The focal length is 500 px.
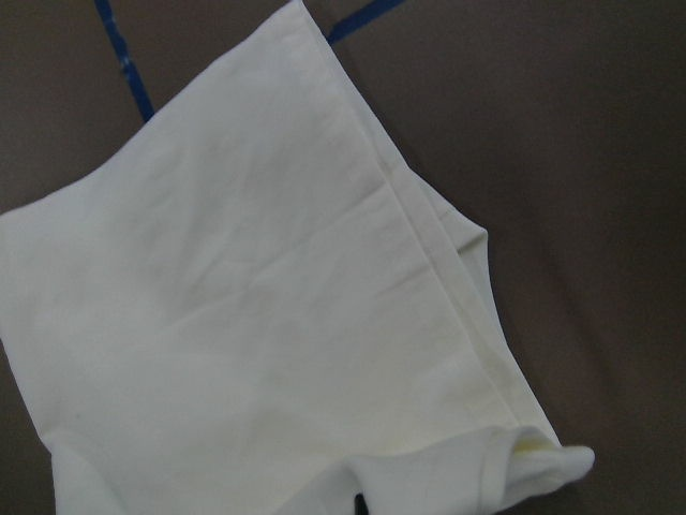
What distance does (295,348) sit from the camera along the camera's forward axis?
0.30m

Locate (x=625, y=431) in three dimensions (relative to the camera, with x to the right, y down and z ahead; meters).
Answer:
(0.146, 0.092, 0.257)

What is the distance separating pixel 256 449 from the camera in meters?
0.31

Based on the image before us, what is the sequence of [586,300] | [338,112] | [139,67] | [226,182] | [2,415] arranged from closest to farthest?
1. [586,300]
2. [338,112]
3. [226,182]
4. [139,67]
5. [2,415]

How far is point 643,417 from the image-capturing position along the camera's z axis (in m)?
0.26

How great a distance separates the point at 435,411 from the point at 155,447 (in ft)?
0.61

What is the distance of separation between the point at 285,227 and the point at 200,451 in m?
0.15

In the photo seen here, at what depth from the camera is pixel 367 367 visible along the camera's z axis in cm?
28.8

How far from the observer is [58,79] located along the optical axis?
354 millimetres

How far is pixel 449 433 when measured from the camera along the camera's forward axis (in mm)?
276

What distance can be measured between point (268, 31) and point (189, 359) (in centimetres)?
21.2

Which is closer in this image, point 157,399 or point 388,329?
point 388,329

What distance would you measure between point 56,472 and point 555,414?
1.081 ft

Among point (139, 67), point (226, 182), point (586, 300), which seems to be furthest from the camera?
point (139, 67)

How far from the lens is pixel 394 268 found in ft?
0.93

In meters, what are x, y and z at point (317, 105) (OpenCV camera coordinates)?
(-0.016, -0.089, 0.294)

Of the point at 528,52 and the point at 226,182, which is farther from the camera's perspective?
the point at 226,182

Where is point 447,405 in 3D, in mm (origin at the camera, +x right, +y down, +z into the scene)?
(58, 83, 277)

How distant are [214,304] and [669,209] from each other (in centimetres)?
26.1

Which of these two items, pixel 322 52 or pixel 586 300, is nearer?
pixel 586 300

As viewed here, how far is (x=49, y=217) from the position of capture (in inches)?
13.75

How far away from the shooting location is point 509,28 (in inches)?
10.76
